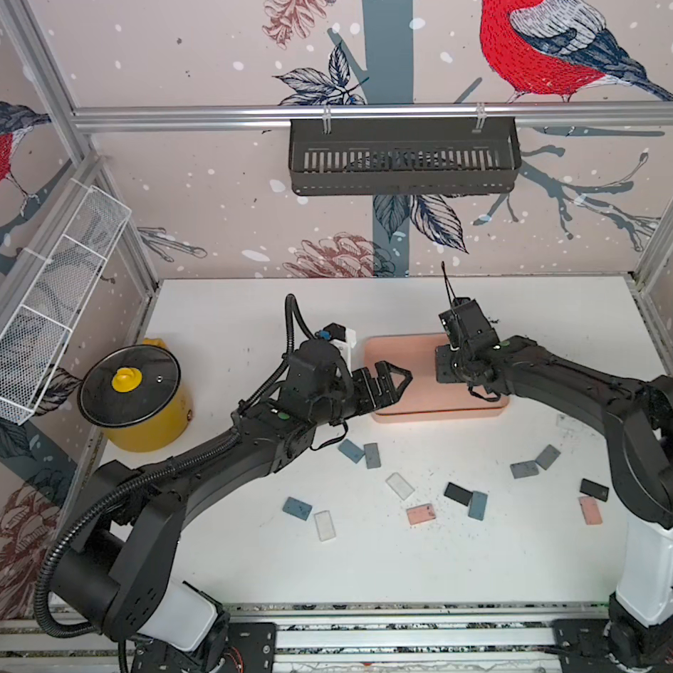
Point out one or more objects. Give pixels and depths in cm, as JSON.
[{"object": "white eraser", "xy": [404, 489], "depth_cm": 90.1}, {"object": "black eraser", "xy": [454, 492], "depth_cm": 90.1}, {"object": "pink eraser", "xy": [424, 513], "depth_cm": 87.0}]
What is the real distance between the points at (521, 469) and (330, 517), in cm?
34.7
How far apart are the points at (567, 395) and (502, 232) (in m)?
0.654
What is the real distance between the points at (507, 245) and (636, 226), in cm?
28.5
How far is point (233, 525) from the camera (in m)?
0.873
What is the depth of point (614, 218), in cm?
115.5
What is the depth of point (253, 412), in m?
0.651
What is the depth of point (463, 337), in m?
0.775
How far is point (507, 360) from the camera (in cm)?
69.1
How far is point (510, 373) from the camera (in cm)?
68.3
